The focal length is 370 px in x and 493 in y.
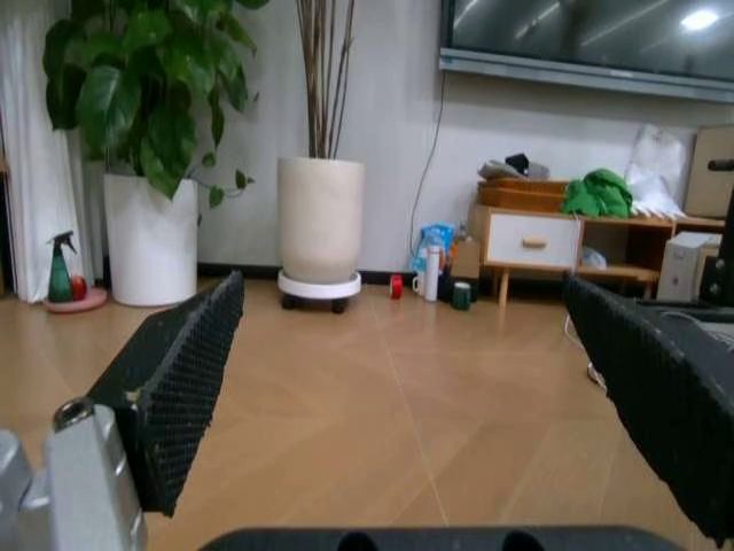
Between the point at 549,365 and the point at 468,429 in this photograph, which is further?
the point at 549,365

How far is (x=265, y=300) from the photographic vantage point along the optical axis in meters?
1.753

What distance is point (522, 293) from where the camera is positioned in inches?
85.05

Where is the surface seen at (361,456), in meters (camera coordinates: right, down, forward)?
(-0.006, 0.299, 0.834)

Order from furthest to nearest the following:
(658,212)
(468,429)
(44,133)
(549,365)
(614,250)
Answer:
(614,250) → (658,212) → (44,133) → (549,365) → (468,429)

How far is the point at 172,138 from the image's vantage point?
142.9 cm

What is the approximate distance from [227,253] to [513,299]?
160.3 cm

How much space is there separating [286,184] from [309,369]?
67.6cm

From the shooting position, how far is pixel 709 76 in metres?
2.025

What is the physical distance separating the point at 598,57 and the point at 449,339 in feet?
4.927

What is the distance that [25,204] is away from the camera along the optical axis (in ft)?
4.748

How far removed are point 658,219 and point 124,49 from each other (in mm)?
2389

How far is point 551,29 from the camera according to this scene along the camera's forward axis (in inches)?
76.49

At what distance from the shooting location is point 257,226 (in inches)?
81.32

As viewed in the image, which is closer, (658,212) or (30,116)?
(30,116)

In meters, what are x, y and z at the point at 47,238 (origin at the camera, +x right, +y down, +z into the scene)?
(-1.296, -0.124, 1.495)

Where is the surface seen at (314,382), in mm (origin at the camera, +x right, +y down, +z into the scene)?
(-148, 233, 1109)

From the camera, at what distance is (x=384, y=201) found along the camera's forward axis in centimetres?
209.6

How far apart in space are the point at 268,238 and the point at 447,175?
3.421 ft

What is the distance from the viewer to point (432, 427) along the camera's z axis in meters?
0.951

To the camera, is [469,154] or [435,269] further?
[469,154]

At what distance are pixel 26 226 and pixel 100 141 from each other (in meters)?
0.496

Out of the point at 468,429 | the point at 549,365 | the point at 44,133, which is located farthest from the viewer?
the point at 44,133
